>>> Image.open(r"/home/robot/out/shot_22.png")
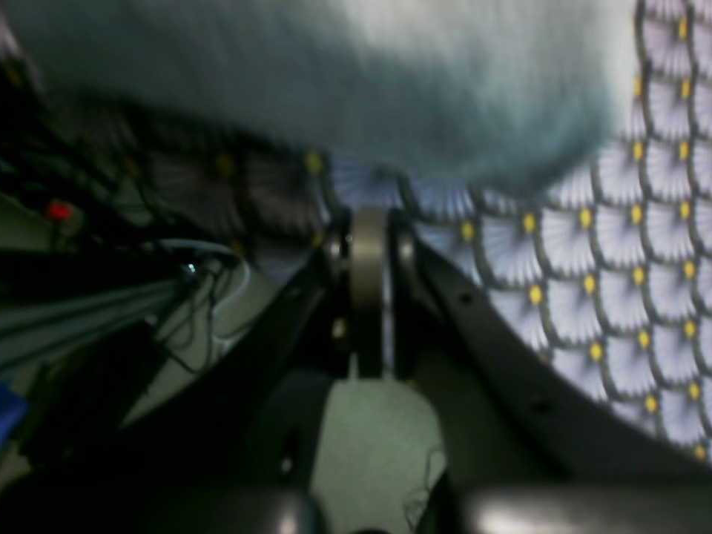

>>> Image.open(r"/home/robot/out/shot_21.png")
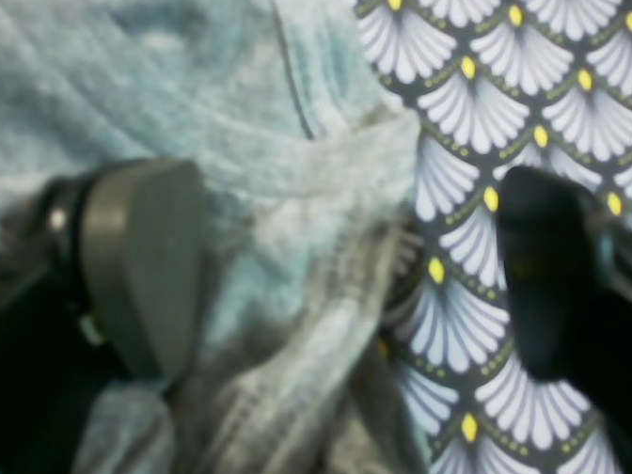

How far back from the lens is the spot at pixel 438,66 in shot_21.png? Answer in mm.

143

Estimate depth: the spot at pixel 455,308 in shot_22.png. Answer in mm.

78

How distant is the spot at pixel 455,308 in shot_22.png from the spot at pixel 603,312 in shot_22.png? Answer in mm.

117

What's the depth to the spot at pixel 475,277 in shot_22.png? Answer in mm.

147

